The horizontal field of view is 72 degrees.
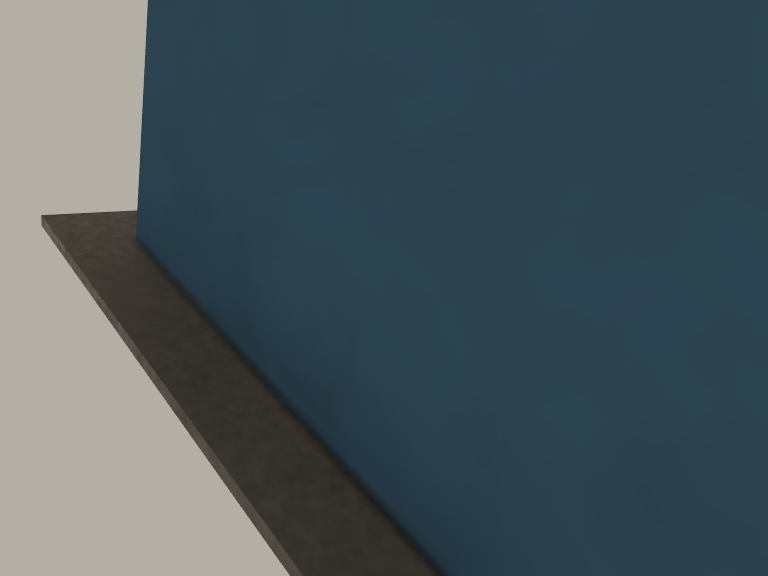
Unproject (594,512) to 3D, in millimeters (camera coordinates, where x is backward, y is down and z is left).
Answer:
(-984, 414, -388)

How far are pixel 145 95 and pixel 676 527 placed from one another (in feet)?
7.080

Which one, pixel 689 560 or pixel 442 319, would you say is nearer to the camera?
pixel 689 560

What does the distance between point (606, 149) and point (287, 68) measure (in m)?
0.903

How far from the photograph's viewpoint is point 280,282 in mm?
1599

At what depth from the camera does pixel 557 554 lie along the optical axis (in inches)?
41.52

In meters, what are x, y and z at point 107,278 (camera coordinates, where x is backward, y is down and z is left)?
(-2.032, -0.036, 1.053)

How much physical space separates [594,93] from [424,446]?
0.840 meters

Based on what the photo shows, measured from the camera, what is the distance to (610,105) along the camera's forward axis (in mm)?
855

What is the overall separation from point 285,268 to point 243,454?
20.98 inches

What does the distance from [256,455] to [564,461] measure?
2.760 feet

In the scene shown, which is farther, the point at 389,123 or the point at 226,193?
the point at 226,193

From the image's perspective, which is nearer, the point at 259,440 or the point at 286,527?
the point at 286,527

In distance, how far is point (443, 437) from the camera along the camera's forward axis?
1.224 meters

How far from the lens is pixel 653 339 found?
863 mm

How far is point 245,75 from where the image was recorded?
1563 mm

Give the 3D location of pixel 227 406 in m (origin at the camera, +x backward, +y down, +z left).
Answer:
(-1.605, 0.356, 0.471)

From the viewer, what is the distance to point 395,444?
1.345 metres

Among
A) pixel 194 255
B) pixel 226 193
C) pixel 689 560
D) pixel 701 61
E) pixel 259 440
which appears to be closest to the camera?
pixel 701 61

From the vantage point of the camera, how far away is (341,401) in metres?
1.476

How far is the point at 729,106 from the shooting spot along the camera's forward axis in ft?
2.438

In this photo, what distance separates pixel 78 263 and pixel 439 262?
62.82 inches

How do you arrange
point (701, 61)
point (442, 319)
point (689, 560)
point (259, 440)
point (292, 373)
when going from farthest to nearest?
point (292, 373), point (259, 440), point (442, 319), point (689, 560), point (701, 61)
